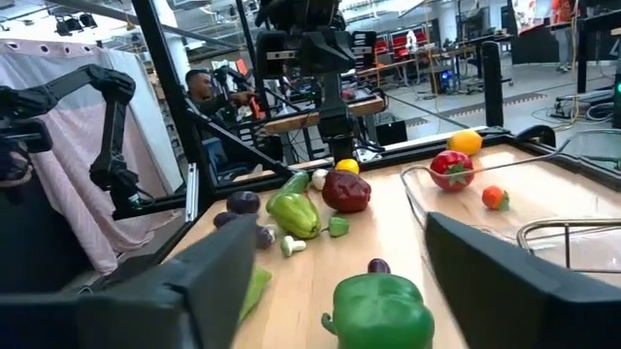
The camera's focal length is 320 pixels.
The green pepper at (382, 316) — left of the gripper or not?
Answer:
No
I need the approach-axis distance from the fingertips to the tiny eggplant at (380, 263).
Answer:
215 mm
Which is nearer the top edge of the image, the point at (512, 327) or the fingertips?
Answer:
The fingertips
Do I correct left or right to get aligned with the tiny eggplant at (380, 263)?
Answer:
Right
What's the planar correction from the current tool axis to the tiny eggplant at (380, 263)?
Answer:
Right 72 mm / down 173 mm
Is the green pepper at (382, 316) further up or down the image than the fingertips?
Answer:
Down
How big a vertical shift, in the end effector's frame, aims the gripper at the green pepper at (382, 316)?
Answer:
Down 125 mm
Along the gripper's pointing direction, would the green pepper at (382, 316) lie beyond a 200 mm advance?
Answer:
No
